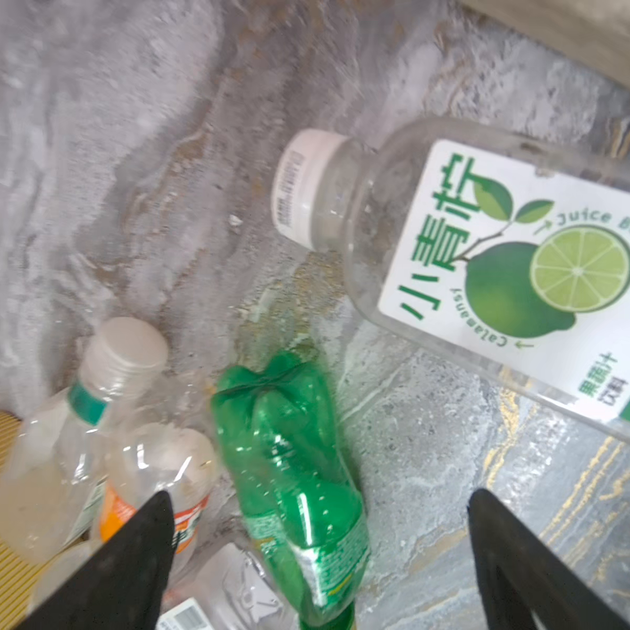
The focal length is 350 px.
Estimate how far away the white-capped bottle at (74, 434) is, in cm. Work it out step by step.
Real span ≈ 16.4 cm
Opposite edges: (20, 555), (128, 317)
Span in the image = √((128 − 20)² + (555 − 317)²) = 261 px
Distance = focal length × real span / span in the image = 350 × 16.4 / 261 = 22.0 cm
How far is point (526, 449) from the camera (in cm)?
15.2
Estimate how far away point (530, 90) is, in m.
0.123
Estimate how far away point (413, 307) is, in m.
0.117
